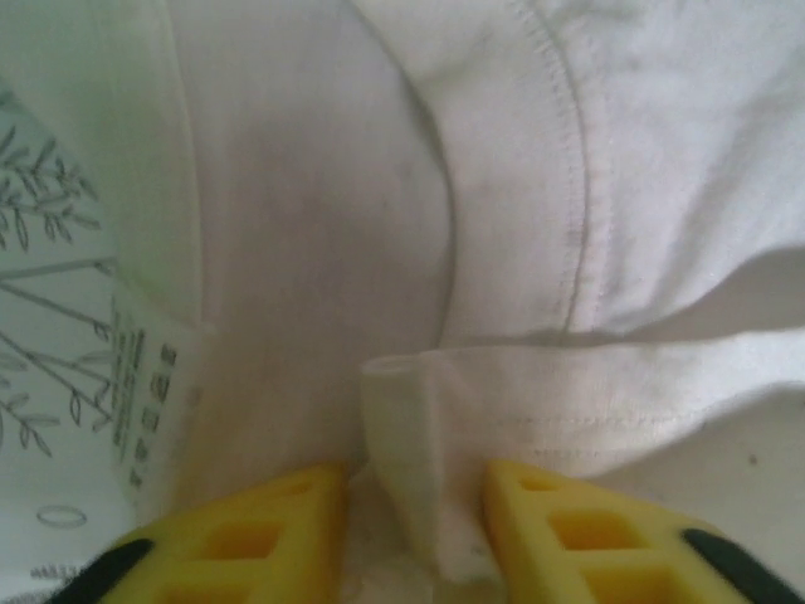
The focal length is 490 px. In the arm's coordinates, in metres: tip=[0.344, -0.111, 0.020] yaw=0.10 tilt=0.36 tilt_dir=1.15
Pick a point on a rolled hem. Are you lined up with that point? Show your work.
Rolled hem: at (421, 415)
Where the gripper would land: (416, 482)
Error right in the image: about 0.001 m
Error up in the image: about 0.015 m
Image right, in the arm's axes = (cos(yaw), sin(yaw)) = (cos(0.10), sin(0.10)) = (0.995, 0.100)
Image up, in the arm's axes = (-sin(yaw), cos(yaw)) = (-0.100, 0.995)
Move = error right * image right + error up * image up = 0.001 * (0.995, 0.100) + 0.015 * (-0.100, 0.995) = (-0.001, 0.015) m
Target = tip + move = (0.344, -0.111) + (-0.001, 0.015) = (0.343, -0.096) m
Distance to move = sqrt((-0.001)^2 + 0.015^2) = 0.015 m
Lined up (within 0.02 m)? 0.015 < 0.02, so yes
